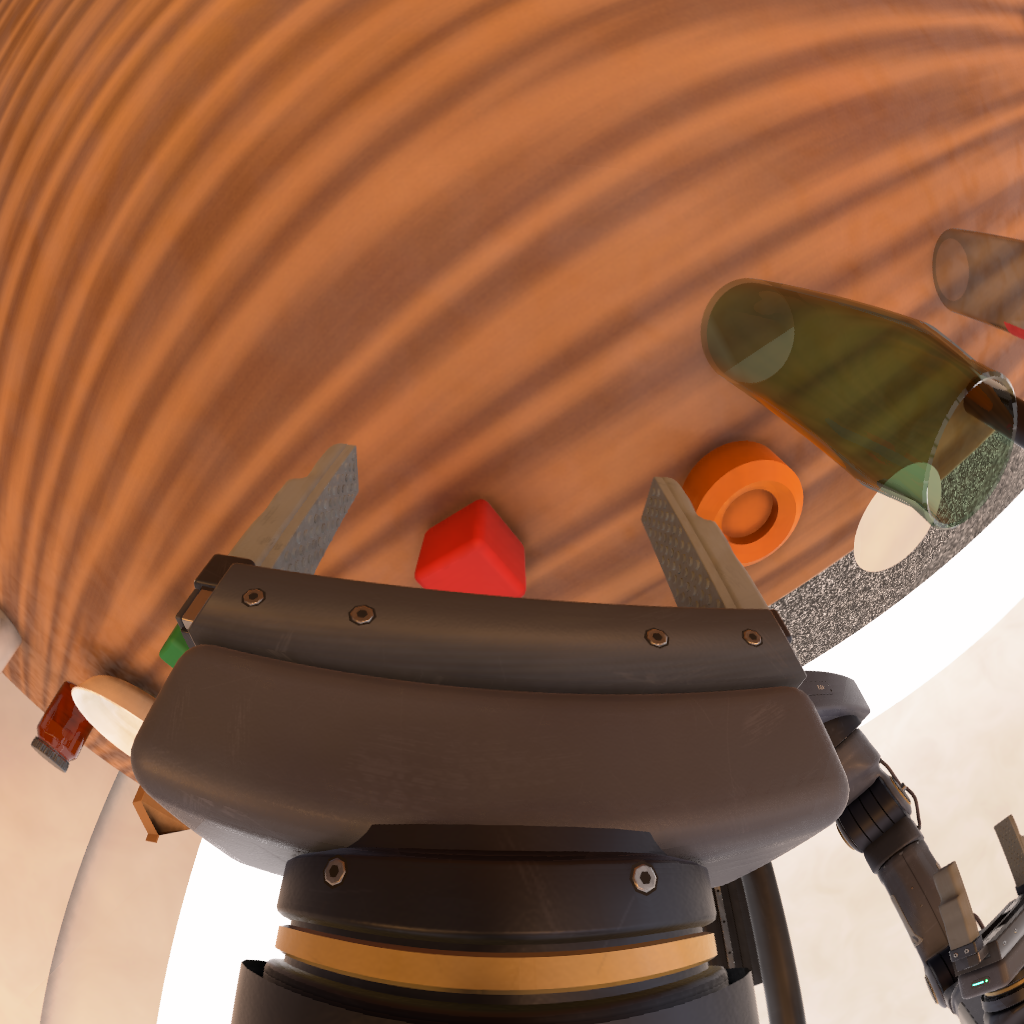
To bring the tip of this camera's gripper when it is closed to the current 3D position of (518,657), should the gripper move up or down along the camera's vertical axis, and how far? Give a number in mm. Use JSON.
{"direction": "down", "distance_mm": 33}

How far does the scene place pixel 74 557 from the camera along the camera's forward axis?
0.877ft

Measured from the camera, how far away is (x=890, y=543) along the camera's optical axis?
0.260 m

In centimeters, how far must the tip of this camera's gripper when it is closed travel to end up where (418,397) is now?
7.6

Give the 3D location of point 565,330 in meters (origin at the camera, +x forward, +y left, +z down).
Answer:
(0.191, -0.024, -0.083)

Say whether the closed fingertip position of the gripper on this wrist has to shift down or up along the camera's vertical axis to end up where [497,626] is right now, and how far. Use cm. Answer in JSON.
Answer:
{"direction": "down", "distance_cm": 3.0}

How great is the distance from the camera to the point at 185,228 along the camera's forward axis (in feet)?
0.494

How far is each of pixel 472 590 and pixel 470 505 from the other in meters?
0.046

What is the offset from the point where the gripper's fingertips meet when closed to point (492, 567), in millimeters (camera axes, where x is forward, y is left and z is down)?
(45, 6, 37)

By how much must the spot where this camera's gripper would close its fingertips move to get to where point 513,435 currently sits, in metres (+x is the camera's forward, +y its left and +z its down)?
(0.056, -0.004, -0.027)

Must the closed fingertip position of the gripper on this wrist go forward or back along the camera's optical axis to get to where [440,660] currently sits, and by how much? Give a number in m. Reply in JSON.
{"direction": "back", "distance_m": 0.099}

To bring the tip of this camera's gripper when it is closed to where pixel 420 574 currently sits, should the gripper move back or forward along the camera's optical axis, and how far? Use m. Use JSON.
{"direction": "forward", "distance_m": 0.049}

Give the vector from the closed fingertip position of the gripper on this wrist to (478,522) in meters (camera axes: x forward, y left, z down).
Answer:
(0.052, 0.013, 0.016)

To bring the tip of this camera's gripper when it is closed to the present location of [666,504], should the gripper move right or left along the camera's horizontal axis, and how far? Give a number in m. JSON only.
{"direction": "right", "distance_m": 0.056}

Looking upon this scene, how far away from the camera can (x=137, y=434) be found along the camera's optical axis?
21.0 centimetres

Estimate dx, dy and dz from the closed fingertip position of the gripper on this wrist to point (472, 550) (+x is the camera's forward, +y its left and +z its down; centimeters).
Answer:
(4.0, 1.5, 2.9)

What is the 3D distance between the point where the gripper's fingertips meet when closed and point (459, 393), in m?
0.067

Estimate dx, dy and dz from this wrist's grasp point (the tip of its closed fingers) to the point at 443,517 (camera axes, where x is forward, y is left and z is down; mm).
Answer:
(81, 35, 14)

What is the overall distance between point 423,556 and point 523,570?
0.052 meters

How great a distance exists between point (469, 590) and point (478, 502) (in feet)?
0.152
